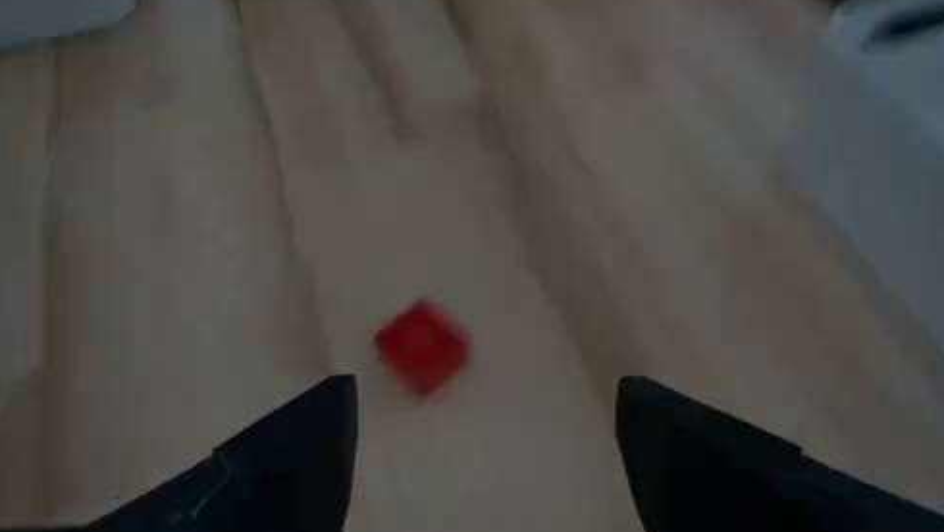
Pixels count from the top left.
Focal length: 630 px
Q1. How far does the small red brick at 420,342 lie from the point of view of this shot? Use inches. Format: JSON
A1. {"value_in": 10.9}

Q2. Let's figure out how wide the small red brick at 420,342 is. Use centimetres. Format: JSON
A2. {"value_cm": 3.6}

